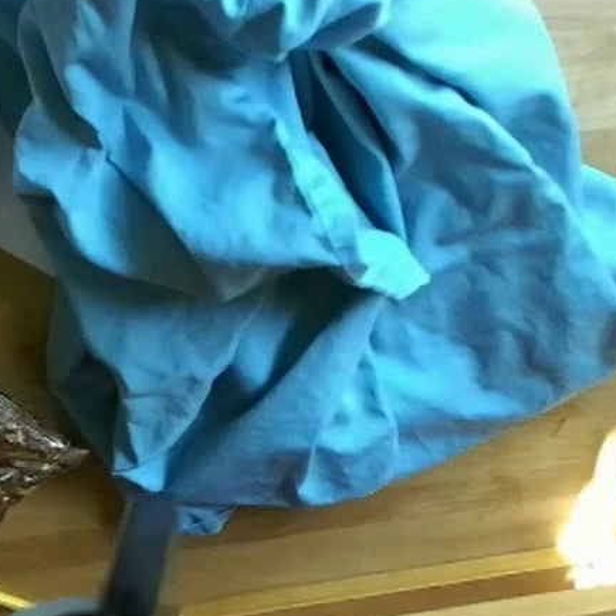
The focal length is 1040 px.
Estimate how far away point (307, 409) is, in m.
0.501
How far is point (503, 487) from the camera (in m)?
0.636
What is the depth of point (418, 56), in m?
0.417
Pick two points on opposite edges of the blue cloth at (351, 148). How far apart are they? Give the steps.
Physical span: about 24.1 cm
Endpoints: (43, 242), (562, 85)
Span in the image = sqrt((562 - 43)^2 + (242 - 85)^2) = 542 px
